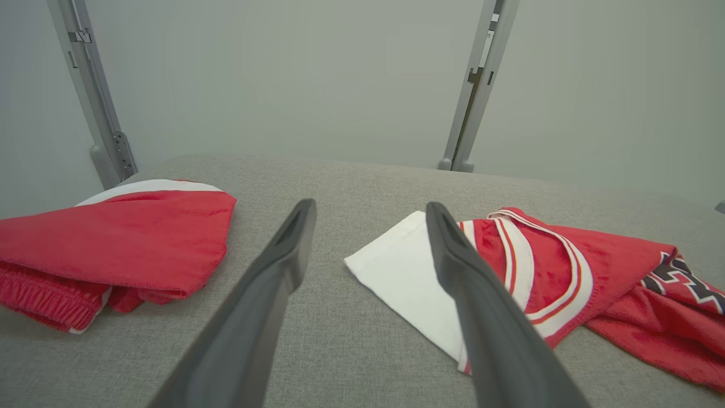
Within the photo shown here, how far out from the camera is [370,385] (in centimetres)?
18.1

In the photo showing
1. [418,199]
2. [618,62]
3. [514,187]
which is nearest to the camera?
[418,199]

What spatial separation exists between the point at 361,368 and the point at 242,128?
769mm

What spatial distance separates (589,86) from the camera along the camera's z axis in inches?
28.98

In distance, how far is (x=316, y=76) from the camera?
732 mm

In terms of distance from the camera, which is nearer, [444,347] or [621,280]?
[444,347]

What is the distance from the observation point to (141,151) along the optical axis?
0.832 metres

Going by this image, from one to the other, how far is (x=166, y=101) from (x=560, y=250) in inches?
37.07

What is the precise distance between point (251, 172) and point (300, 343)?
26.9 centimetres

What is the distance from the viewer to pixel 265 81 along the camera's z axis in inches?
28.92

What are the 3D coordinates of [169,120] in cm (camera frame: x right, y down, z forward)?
(-55.7, -21.3, 78.6)

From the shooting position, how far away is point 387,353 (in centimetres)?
19.8

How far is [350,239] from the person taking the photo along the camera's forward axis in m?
0.289

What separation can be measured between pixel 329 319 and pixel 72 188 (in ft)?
2.576

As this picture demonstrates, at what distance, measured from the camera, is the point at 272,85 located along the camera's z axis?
741 millimetres

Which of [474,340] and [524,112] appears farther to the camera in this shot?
[524,112]

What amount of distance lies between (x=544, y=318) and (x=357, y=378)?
15.2cm

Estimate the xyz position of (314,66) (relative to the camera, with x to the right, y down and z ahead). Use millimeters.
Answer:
(-124, -336, 717)

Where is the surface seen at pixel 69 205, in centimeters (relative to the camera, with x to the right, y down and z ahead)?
(-68.6, 2.6, 61.9)

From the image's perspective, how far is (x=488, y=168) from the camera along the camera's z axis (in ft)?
2.841

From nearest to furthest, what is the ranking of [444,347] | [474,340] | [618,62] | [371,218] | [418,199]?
1. [474,340]
2. [444,347]
3. [371,218]
4. [418,199]
5. [618,62]

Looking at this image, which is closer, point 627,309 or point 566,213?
point 627,309

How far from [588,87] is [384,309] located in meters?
0.886
